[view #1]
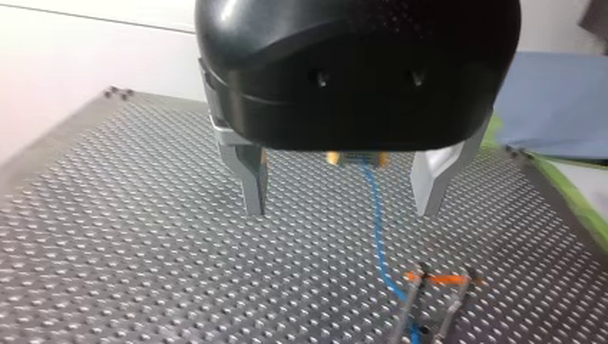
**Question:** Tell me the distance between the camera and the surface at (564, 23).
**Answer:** about 4 ft

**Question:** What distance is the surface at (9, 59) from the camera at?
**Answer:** about 4 ft

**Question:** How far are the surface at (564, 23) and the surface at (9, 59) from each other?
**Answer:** about 5 ft

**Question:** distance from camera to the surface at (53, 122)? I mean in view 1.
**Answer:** about 5 ft

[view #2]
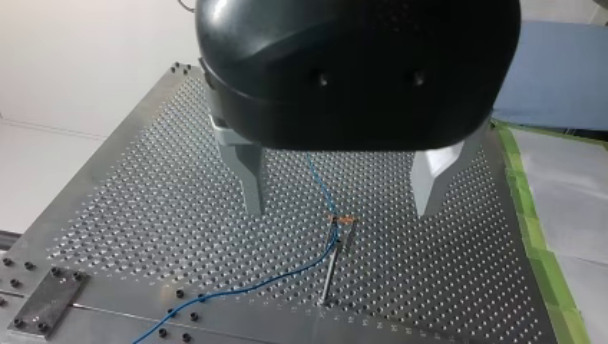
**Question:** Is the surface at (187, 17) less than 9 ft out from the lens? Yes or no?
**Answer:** yes

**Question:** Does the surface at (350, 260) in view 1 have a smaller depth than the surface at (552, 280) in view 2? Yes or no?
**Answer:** yes

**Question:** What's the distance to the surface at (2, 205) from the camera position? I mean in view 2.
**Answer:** about 5 ft

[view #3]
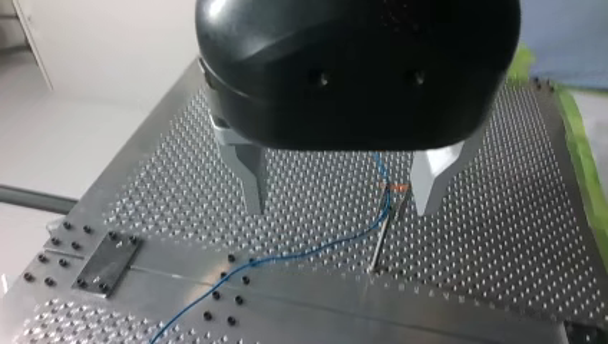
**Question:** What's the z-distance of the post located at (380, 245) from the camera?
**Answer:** about 2 ft

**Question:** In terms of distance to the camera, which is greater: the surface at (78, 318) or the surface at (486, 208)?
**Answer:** the surface at (486, 208)

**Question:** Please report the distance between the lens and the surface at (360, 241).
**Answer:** about 2 ft

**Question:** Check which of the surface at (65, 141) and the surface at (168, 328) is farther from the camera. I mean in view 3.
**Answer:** the surface at (65, 141)

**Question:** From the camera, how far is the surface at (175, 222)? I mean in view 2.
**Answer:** about 2 ft

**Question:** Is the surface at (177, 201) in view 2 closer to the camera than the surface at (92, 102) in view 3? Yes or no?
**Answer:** yes

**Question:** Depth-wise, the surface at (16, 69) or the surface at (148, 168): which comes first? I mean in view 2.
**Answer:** the surface at (148, 168)

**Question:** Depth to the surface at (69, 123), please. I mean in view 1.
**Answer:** about 2 ft

